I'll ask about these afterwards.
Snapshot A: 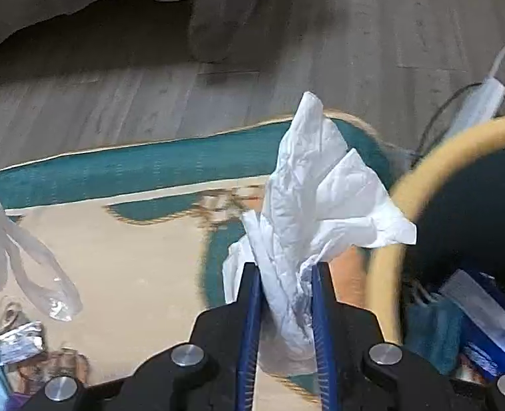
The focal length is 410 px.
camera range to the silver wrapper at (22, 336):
303 millimeters
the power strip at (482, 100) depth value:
481 millimeters
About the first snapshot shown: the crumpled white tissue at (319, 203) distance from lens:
127 millimeters
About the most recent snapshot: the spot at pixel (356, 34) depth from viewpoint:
685 millimeters
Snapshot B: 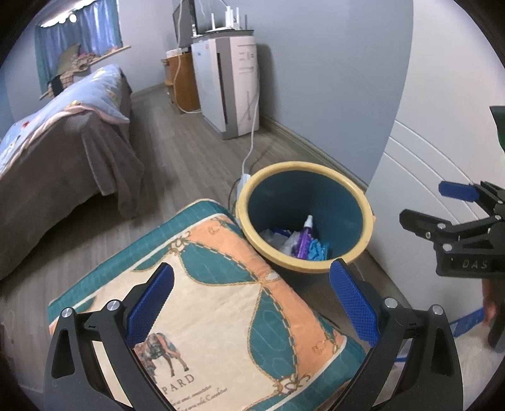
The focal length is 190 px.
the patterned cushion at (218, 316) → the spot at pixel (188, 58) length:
1537 millimeters
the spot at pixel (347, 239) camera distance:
392 millimeters
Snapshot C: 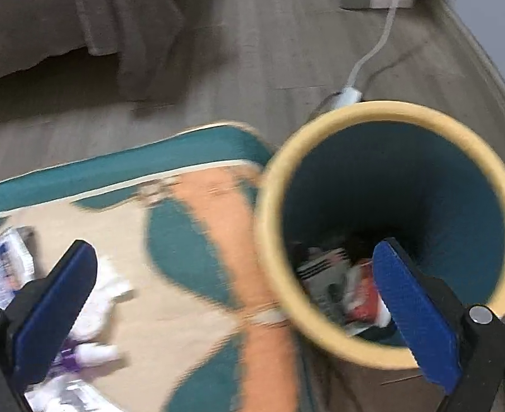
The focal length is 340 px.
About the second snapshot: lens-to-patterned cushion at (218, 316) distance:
256 millimeters
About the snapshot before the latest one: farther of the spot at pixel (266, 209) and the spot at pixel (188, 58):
the spot at pixel (188, 58)
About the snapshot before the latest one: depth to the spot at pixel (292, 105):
824 millimeters
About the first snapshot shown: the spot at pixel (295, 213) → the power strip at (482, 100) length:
487 millimeters
